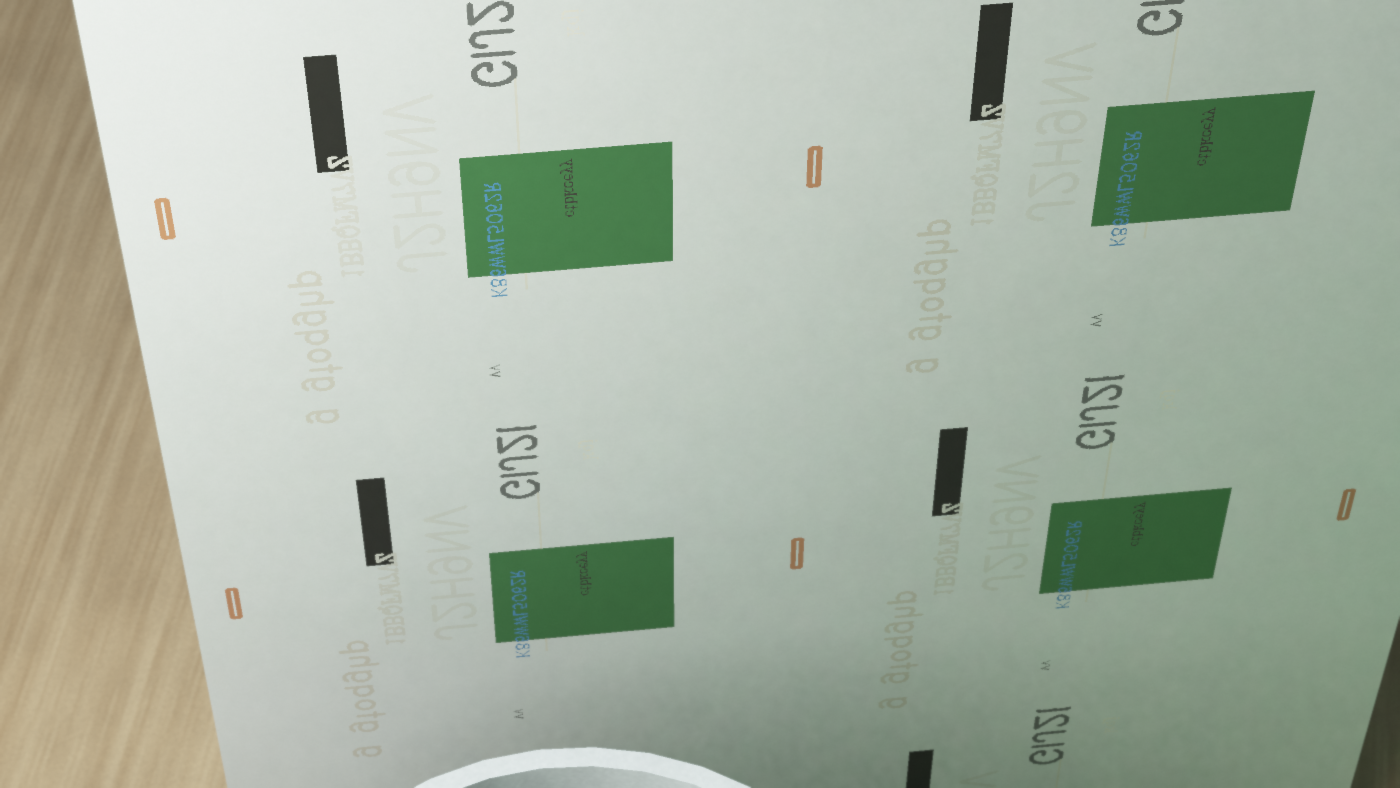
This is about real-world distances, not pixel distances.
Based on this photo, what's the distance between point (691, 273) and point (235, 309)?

about 2 in

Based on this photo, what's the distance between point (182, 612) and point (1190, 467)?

about 8 in

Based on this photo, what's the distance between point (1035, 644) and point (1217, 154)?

about 4 in

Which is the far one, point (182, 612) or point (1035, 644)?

point (182, 612)

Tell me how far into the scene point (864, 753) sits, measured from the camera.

about 20 in

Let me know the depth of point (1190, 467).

about 18 in

